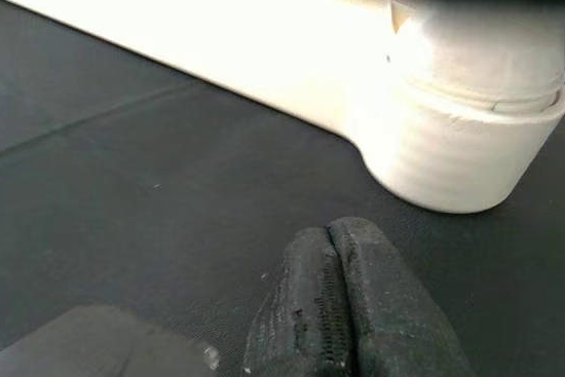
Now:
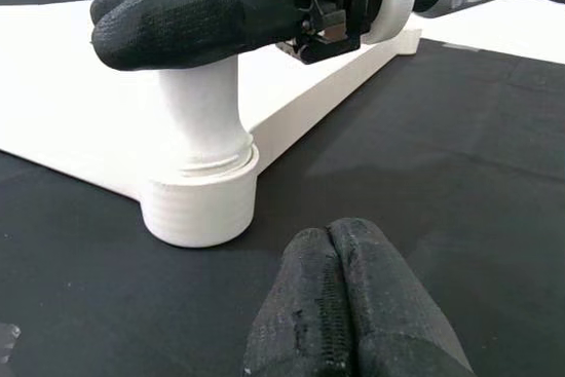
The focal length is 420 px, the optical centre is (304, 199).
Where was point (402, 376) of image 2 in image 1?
on the gripper
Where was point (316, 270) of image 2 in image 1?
on the gripper
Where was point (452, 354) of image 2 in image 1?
on the gripper
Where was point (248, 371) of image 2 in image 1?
on the gripper
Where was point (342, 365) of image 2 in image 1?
on the gripper
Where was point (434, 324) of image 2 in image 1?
on the gripper
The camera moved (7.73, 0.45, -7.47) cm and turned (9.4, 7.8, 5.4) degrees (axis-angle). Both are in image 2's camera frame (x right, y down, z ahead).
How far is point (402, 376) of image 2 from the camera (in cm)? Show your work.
In image 1: it moves with the camera, so can't triangulate
Depth ≈ 5.6 cm
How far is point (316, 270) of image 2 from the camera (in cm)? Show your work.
In image 1: it moves with the camera, so can't triangulate
Depth ≈ 7.3 cm
